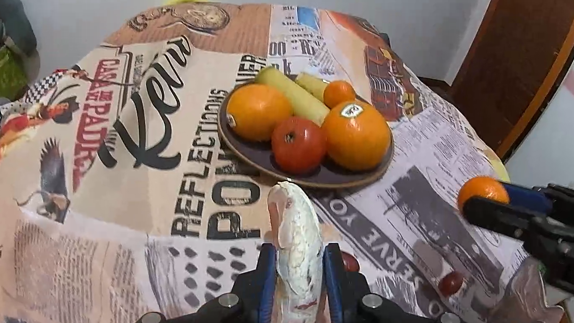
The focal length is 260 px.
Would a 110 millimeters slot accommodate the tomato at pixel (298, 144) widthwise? yes
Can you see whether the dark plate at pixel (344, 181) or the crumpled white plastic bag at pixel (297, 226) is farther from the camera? the dark plate
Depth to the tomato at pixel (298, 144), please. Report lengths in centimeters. approximately 20.4 centimeters
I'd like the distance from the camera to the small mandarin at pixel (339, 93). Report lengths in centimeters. approximately 24.7 centimeters
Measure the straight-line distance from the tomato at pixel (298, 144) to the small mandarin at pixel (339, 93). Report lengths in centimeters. approximately 8.5 centimeters
